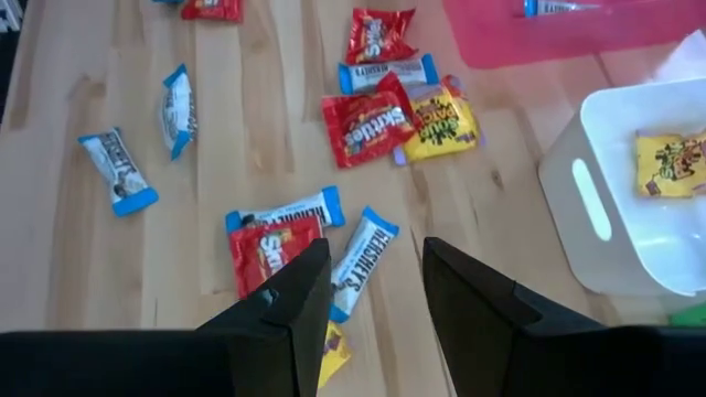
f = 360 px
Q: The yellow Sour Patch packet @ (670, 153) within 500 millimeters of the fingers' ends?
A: yep
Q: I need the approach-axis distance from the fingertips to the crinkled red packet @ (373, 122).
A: approximately 217 millimeters
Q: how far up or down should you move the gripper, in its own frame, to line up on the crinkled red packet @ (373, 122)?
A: 6 millimeters up
